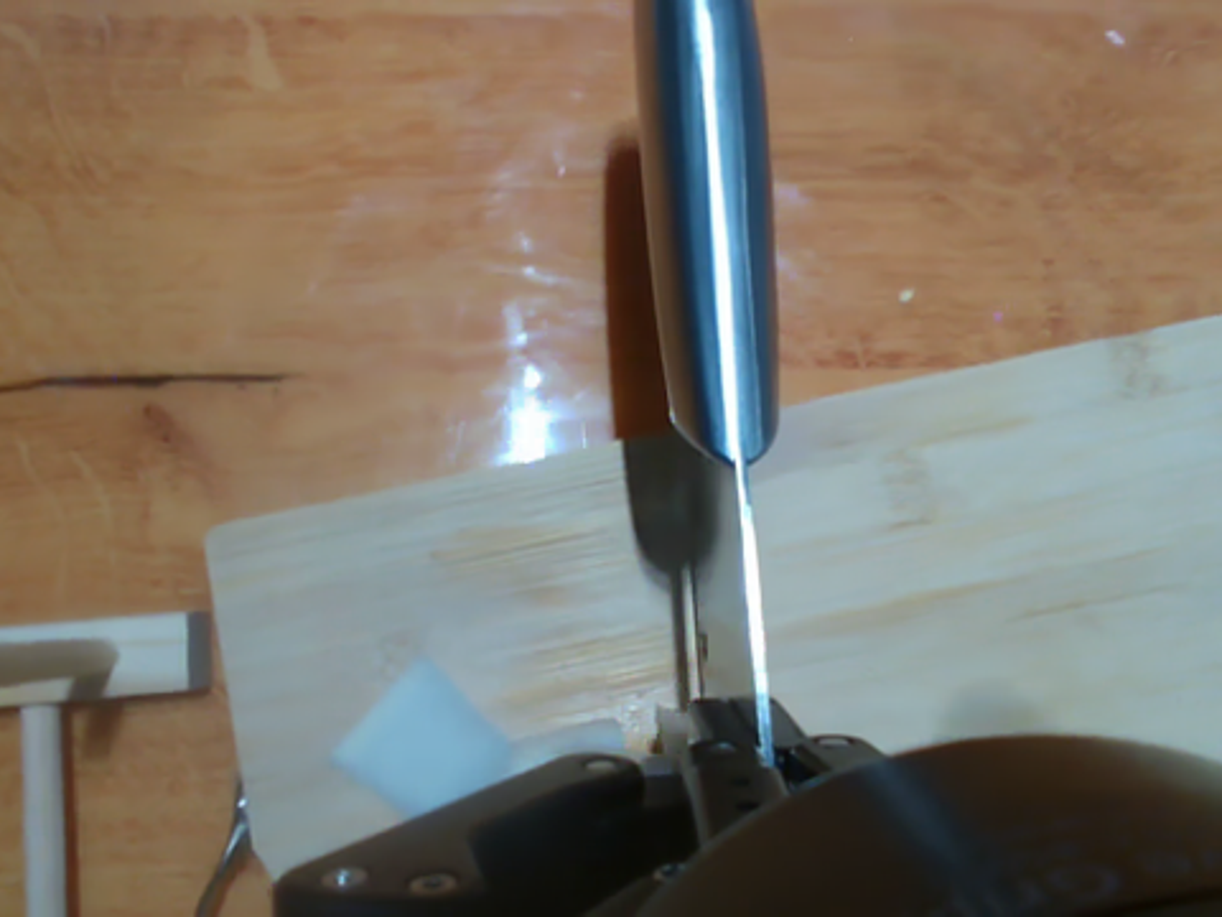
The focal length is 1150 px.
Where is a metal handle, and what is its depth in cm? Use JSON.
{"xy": [709, 182], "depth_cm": 18.3}
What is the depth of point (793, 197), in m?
0.32
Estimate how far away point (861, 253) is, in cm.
31.5
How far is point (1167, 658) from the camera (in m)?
0.28
